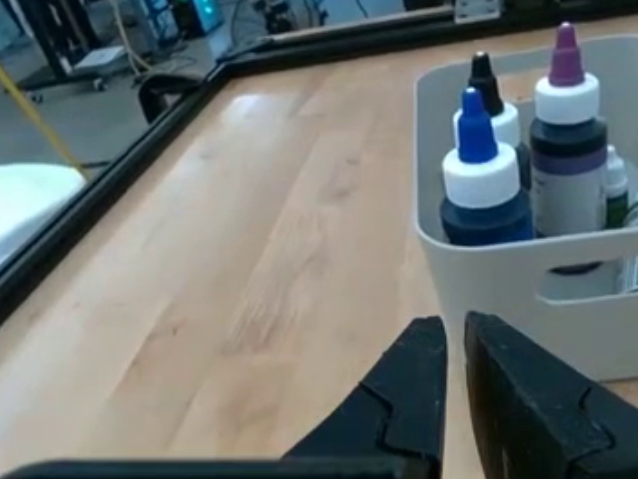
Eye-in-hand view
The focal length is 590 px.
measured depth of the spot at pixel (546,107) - 243 millimetres
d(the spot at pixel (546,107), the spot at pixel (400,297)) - 123 millimetres
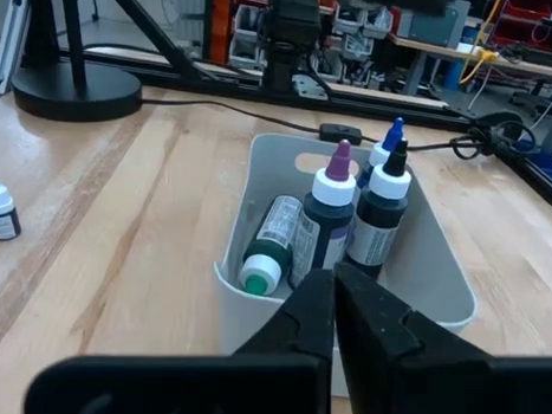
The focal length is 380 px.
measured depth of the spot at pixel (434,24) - 1950 millimetres
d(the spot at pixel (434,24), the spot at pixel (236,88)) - 1768 millimetres
